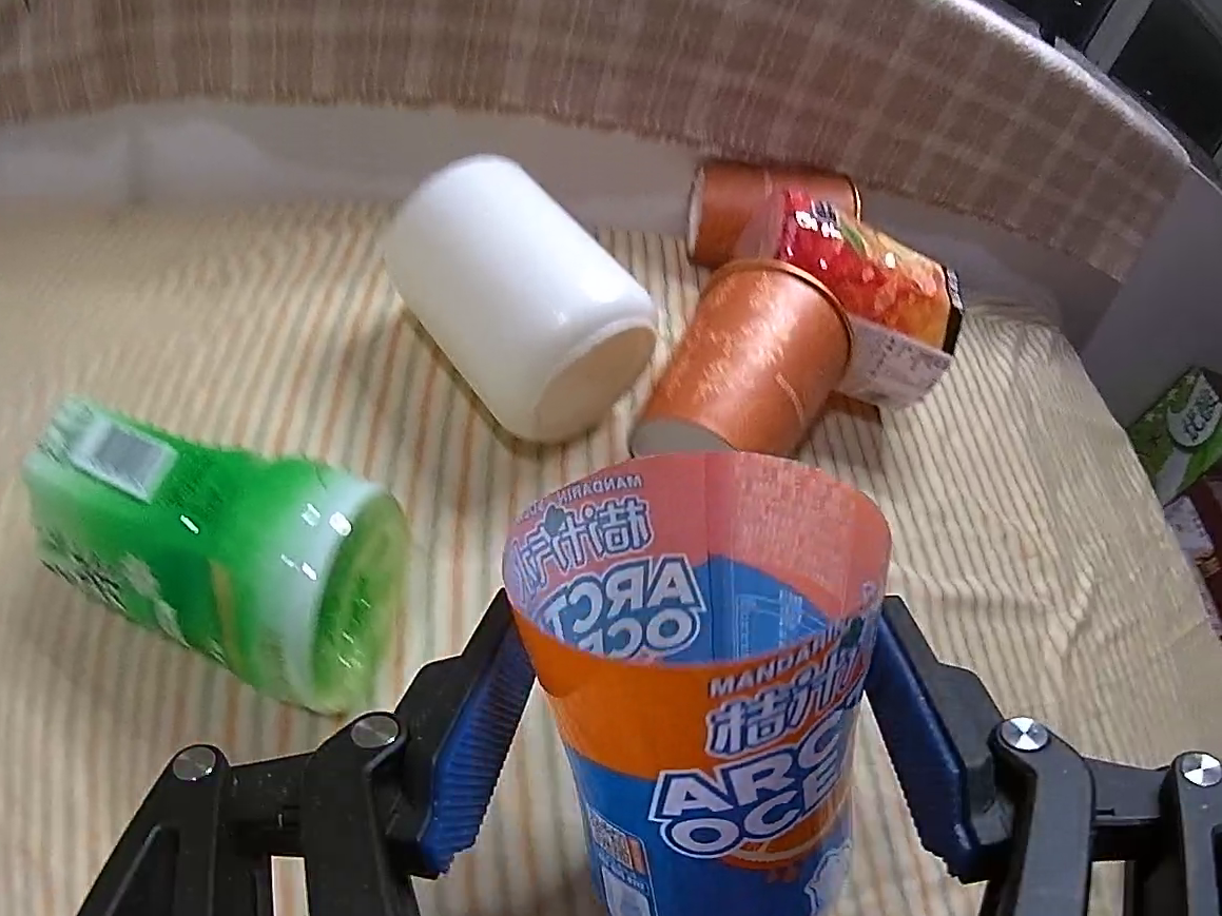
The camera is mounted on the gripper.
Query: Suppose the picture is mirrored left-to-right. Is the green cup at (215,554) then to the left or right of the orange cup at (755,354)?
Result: Right
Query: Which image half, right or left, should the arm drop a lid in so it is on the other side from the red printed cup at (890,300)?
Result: Left
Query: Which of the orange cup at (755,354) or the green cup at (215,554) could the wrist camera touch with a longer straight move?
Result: The orange cup
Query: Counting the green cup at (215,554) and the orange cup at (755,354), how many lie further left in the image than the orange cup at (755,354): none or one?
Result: One
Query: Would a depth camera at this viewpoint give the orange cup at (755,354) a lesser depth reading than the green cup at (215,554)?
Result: No
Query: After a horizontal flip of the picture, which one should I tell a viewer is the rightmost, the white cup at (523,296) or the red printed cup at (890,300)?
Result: The white cup
